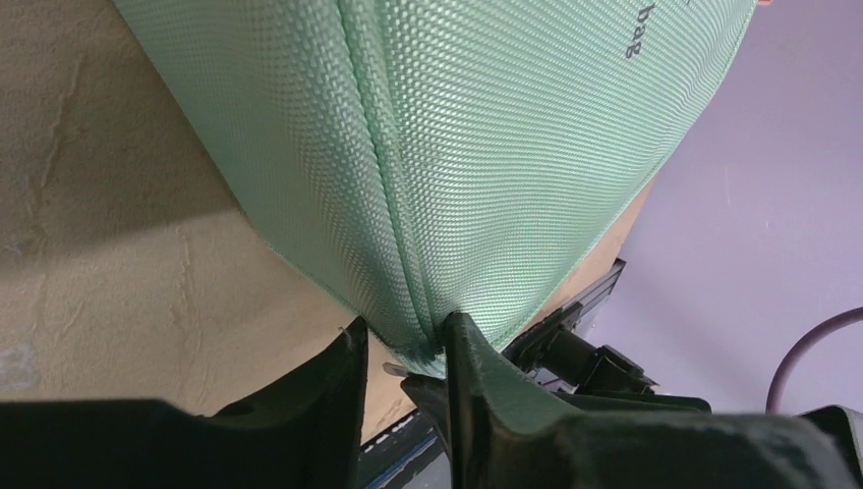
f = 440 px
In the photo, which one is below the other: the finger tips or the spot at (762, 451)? The spot at (762, 451).
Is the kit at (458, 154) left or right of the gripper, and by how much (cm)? 1.3cm to the right.
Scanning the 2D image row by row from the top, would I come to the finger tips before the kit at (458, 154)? No.
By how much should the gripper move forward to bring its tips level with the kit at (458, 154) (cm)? ~0.6cm.
